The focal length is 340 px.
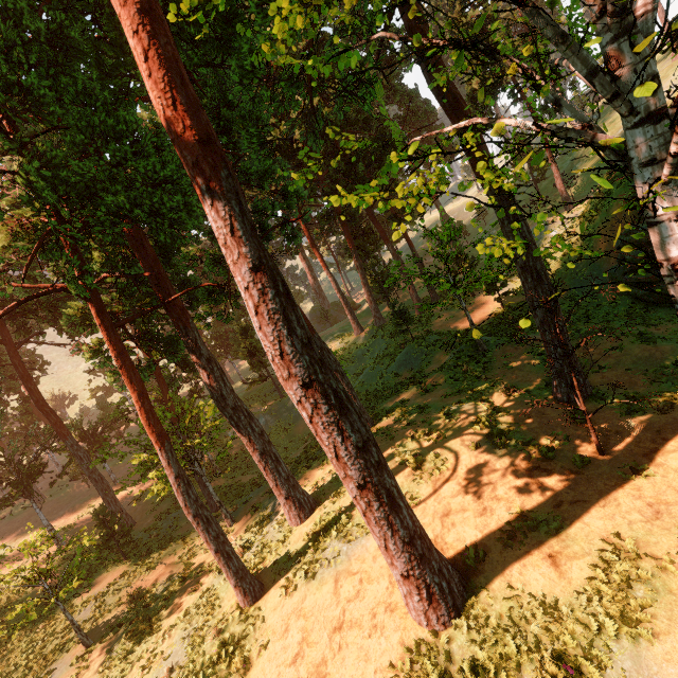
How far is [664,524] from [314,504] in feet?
36.1

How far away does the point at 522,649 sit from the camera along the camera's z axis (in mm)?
6652

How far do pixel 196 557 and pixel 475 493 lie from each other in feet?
47.1

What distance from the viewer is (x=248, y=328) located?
112 ft

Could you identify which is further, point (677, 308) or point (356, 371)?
point (356, 371)

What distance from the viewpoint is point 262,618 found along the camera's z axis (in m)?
10.7

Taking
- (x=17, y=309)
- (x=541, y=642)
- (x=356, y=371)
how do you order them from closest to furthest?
(x=541, y=642), (x=17, y=309), (x=356, y=371)

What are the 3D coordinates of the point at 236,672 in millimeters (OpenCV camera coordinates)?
(-2905, 9467, 9633)

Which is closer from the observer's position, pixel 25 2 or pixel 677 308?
pixel 677 308

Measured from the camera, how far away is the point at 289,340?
6.67 m

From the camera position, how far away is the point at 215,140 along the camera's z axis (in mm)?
6578

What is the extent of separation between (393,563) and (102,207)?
10.6 meters

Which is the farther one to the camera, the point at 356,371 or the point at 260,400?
the point at 260,400

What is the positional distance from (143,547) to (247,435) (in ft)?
45.8

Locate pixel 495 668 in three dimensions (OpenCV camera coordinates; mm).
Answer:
(3048, 6438, 6613)

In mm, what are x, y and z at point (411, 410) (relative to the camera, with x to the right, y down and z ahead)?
(3642, 3589, 17016)

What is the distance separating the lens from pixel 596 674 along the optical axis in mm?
5840

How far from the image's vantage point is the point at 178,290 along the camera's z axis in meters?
19.4

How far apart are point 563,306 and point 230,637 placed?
76.1 feet

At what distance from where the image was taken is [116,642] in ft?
44.1

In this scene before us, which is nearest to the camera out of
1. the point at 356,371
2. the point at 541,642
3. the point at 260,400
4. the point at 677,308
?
the point at 677,308

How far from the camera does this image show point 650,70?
449 cm

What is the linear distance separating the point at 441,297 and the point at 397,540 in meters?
30.4
